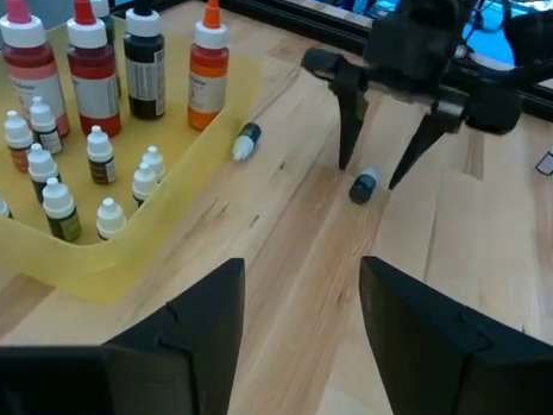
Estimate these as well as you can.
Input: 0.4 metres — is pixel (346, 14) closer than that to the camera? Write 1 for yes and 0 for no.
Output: 0
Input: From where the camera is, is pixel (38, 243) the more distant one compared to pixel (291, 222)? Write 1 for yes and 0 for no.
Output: 0
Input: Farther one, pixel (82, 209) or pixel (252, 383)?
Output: pixel (82, 209)
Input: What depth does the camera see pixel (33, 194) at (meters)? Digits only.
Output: 0.286
